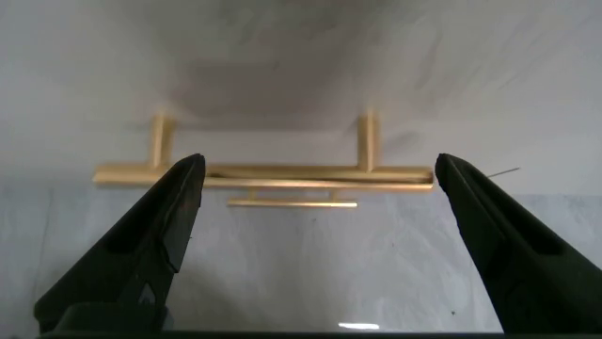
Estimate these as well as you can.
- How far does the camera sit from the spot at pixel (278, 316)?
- Close to 574 mm.
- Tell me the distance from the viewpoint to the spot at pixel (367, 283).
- 576 mm from the camera.
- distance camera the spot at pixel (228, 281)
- Looks like 583 mm.
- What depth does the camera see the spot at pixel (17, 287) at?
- I'd estimate 594 mm.
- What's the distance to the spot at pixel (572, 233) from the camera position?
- 584 mm, roughly.
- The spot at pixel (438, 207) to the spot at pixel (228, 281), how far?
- Around 424 mm.
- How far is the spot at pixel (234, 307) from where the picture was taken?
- The camera is 578 mm from the spot at pixel (234, 307).
